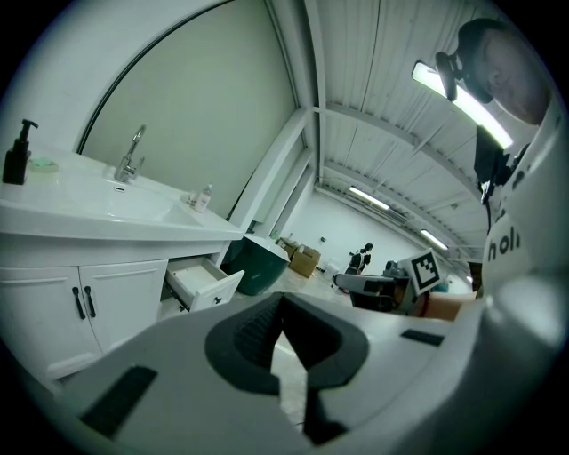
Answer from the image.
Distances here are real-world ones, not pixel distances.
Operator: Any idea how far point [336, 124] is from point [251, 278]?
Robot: 9.0 ft
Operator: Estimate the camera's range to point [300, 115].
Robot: 5.2 ft
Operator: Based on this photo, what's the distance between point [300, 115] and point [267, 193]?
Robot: 4.3 ft
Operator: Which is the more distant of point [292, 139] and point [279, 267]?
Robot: point [292, 139]
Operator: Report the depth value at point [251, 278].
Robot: 4.2 ft
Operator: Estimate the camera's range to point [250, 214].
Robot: 5.6 ft
